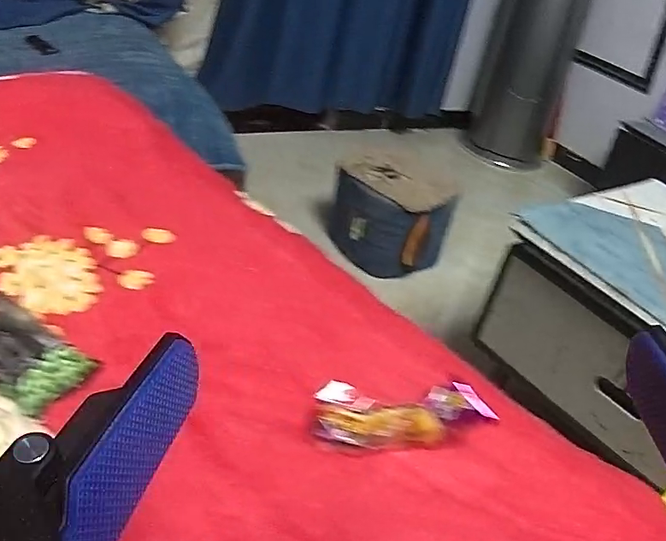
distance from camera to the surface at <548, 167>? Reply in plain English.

7.7 feet or so.

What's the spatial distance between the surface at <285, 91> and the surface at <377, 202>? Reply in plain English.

Approximately 2.8 feet.

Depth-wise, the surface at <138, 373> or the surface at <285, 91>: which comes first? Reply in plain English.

That would be the surface at <138, 373>.

